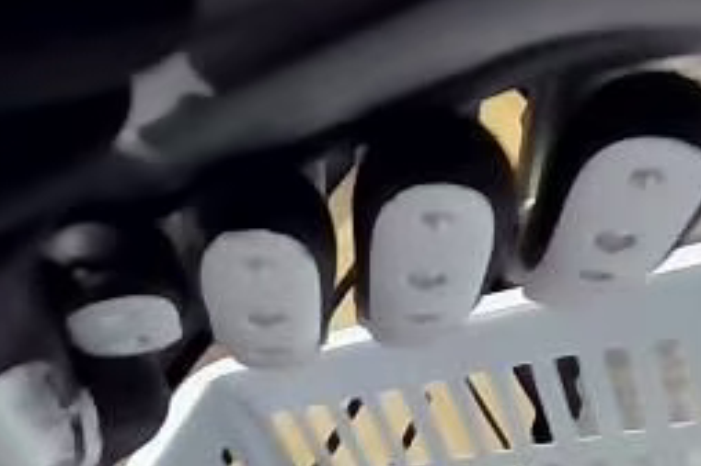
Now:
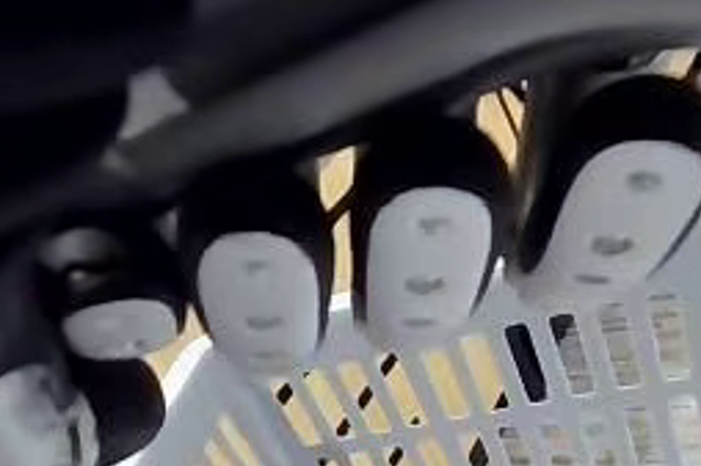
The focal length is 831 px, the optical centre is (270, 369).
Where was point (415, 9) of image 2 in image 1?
on the gripper
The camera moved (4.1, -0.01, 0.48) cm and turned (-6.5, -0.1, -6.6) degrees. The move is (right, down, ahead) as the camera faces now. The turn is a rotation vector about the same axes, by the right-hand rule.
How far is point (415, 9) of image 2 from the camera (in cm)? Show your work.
Match in image 1: it moves with the camera, so can't triangulate
Depth by eye ≈ 6.7 cm
